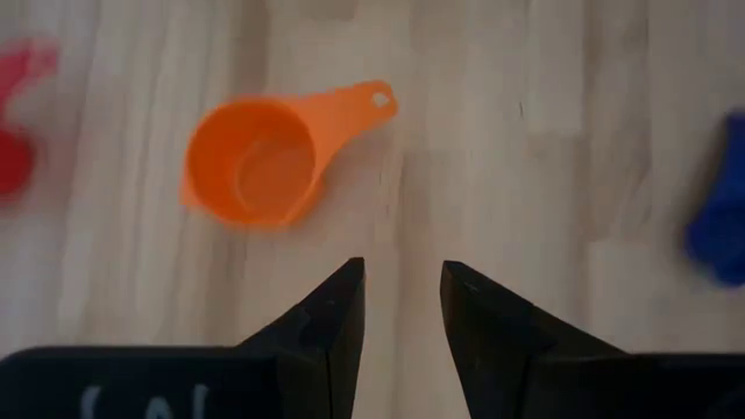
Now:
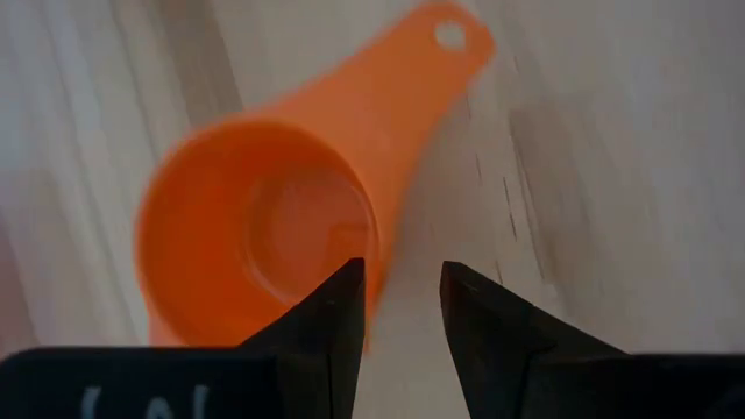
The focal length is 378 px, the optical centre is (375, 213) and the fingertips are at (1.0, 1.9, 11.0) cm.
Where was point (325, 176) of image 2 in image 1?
[296, 148]
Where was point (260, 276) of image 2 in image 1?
[240, 196]
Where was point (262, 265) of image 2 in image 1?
[243, 191]
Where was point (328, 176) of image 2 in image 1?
[298, 149]
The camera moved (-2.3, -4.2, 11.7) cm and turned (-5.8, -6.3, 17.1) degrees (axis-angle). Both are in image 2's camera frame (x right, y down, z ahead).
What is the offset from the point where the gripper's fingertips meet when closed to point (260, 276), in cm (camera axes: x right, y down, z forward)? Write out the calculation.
Match in image 1: (240, 196)
Lens distortion: small
With the camera's turn undone = (240, 196) rotated by (5.8, 6.3, -17.1) degrees = (280, 193)
Parallax in y = 193 − 276 = -83 px
Pixels from centre = 193 − 213 = -20 px
Depth = (focal length × move down − pixels from centre × move ahead) / parallax = (378 × (-4.2) − (-20) × 11.7) / (-83) = (-1587.6 − (-234)) / (-83) = -1353.6 / (-83) = 16.3 cm
Right of the camera = (x − centre x) × depth / focal length = (260 − 375) × 16.3 / 378 = -5.0 cm
Down from the camera = (y − centre y) × depth / focal length = (276 − 213) × 16.3 / 378 = 2.7 cm
Offset = (right, down, depth) − fingertips = (-5.0, 2.7, 16.3) − (1.0, 1.9, 11.0) = (-6.0, 0.8, 5.3) cm
Between the fingers? no
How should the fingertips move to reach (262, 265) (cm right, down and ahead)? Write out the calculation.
Match in image 1: (243, 191)
Lens distortion: small
With the camera's turn undone = (243, 191) rotated by (5.8, 6.3, -17.1) degrees = (281, 187)
Parallax in y = 187 − 265 = -78 px
Pixels from centre = 187 − 213 = -26 px
Depth = (focal length × move down − pixels from centre × move ahead) / parallax = (378 × (-4.2) − (-26) × 11.7) / (-78) = (-1587.6 − (-304.2)) / (-78) = -1283.4 / (-78) = 16.5 cm
Right of the camera = (x − centre x) × depth / focal length = (262 − 375) × 16.5 / 378 = -4.9 cm
Down from the camera = (y − centre y) × depth / focal length = (265 − 213) × 16.5 / 378 = 2.3 cm
Offset = (right, down, depth) − fingertips = (-4.9, 2.3, 16.5) − (1.0, 1.9, 11.0) = (-5.9, 0.4, 5.5) cm
Between the fingers? no
